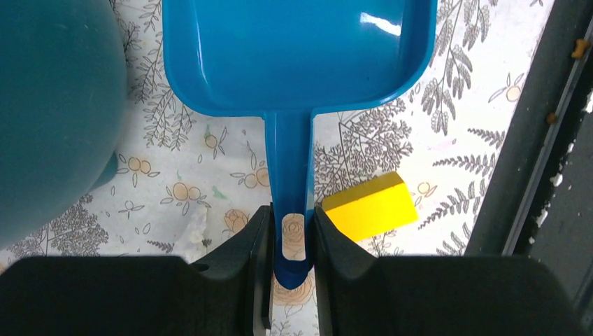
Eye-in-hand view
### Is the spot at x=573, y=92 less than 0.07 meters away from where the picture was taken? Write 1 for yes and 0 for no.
0

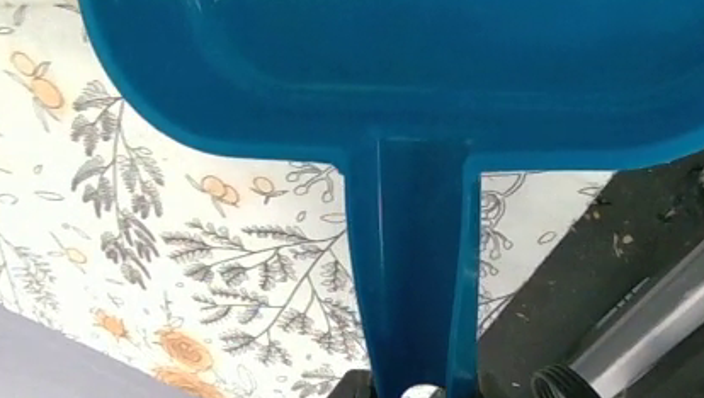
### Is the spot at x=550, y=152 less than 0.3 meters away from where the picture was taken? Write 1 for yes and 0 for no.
1

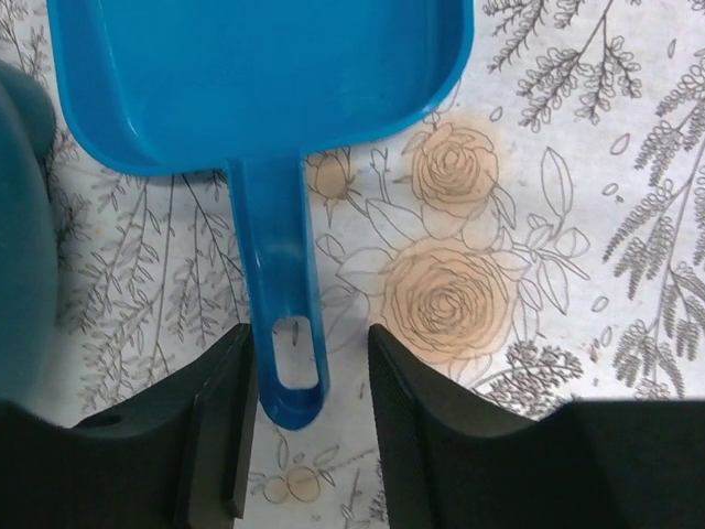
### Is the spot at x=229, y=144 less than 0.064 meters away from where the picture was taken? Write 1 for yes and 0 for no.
0

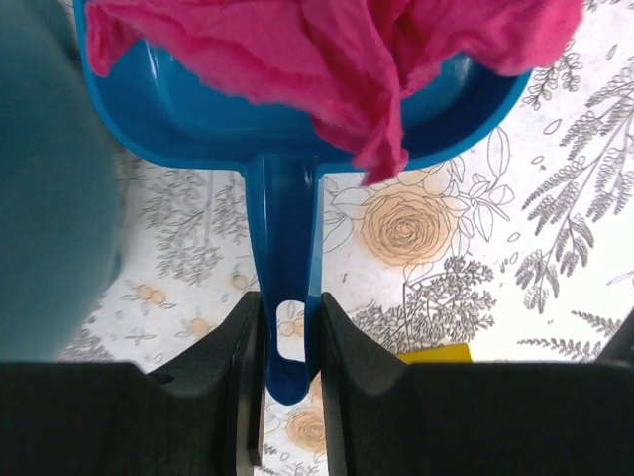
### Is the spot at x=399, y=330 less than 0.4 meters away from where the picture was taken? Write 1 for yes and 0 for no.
1

